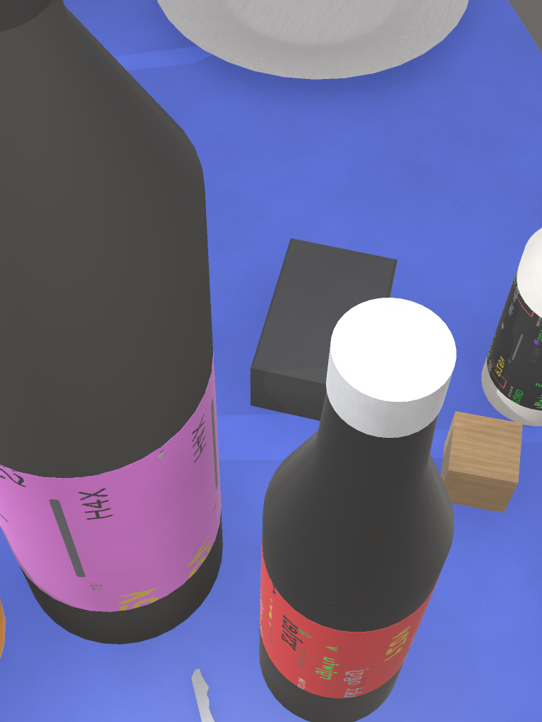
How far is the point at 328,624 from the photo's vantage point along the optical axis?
325 mm

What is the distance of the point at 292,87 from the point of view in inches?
24.83

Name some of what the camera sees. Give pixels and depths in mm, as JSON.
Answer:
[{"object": "block", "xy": [481, 461], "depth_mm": 457}]

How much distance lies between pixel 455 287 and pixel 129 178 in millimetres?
333

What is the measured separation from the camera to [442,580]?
18.04 inches

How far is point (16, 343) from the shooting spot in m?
0.250

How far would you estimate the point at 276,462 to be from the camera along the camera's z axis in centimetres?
48.9

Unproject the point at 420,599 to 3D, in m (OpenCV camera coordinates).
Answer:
(0.047, 0.074, 0.323)

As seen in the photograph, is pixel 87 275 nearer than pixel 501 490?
Yes

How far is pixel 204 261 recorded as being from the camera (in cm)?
28.3

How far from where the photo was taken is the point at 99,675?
1.419ft

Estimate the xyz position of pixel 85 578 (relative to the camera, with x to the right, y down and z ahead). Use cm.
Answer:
(-6.8, 7.9, 37.8)

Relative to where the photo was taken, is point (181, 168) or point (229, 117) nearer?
point (181, 168)

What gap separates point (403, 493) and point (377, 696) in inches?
6.21

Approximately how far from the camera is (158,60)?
0.642 metres

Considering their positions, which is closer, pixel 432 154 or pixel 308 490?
pixel 308 490

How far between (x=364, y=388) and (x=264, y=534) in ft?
0.327

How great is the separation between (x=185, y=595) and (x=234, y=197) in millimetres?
245
